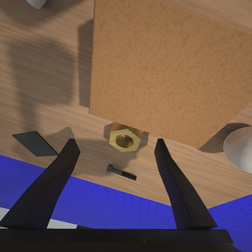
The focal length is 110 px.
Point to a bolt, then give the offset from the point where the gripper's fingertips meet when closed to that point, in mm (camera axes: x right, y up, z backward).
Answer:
[120, 172], offset (0, -55, -65)

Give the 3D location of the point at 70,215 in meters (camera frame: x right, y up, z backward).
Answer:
(-0.266, -0.431, -0.520)

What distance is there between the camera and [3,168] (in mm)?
283

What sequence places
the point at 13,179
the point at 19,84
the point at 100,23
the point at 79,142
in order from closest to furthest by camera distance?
the point at 100,23 → the point at 19,84 → the point at 79,142 → the point at 13,179

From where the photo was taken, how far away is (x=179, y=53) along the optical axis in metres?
0.047

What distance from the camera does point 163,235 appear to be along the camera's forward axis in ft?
0.194

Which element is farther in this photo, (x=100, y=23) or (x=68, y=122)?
(x=68, y=122)

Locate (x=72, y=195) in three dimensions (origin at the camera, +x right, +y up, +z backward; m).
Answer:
(-0.163, -0.211, -0.327)

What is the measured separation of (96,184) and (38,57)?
245mm

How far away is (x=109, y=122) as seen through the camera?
126 millimetres

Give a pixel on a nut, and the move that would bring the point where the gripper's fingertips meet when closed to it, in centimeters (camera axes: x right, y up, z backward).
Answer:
(123, 141), offset (0.7, 0.2, -2.0)

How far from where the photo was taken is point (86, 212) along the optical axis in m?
0.430

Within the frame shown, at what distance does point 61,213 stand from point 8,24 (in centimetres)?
70.2

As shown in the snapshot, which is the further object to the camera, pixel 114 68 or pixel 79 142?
pixel 79 142

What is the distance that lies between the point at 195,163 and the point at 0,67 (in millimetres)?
245

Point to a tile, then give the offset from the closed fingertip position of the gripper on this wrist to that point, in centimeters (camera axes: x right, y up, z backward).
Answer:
(35, 144), offset (-13.8, -0.9, -6.5)

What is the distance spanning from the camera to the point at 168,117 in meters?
0.067

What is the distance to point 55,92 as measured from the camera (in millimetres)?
113

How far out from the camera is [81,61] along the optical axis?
0.091 metres

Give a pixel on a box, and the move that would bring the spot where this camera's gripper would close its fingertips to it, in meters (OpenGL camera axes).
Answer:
(168, 70), offset (0.030, 0.047, 0.059)
